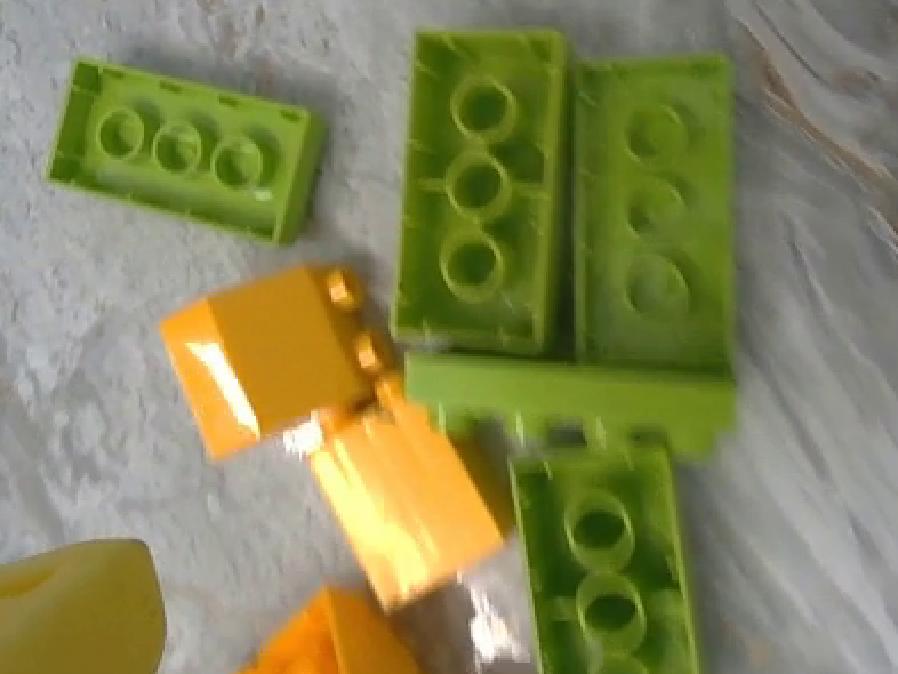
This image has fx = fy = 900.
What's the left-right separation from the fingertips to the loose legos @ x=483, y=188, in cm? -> left: 1.1 cm
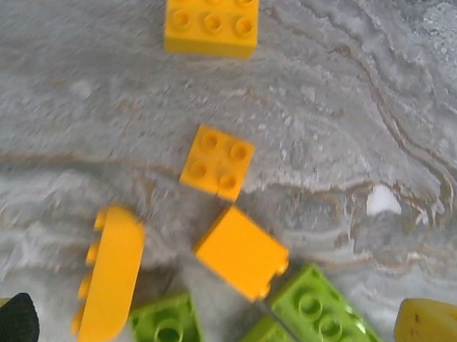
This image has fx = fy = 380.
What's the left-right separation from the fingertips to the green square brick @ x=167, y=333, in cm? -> left: 2.1 cm
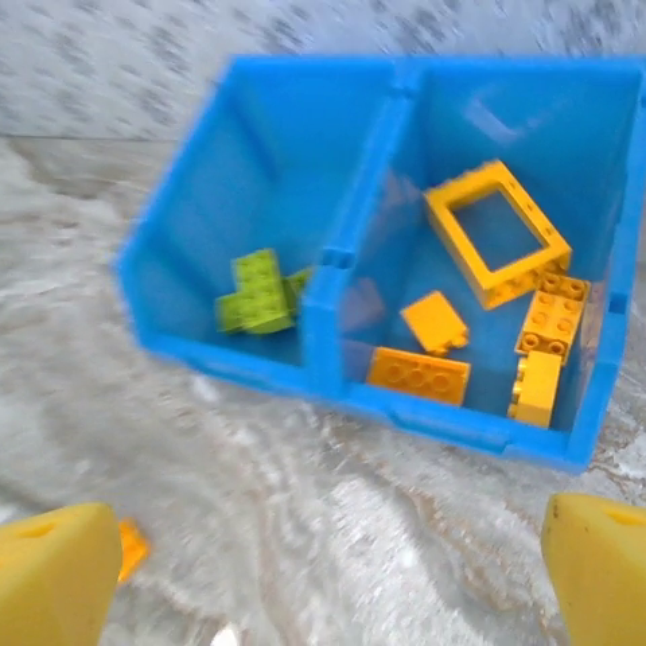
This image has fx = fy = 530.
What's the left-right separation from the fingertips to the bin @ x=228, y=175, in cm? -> left: 7.9 cm
